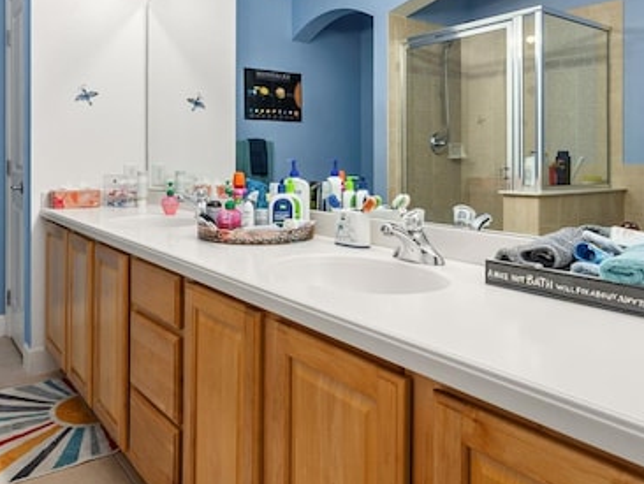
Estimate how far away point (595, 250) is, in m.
1.011
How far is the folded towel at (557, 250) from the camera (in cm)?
104.8
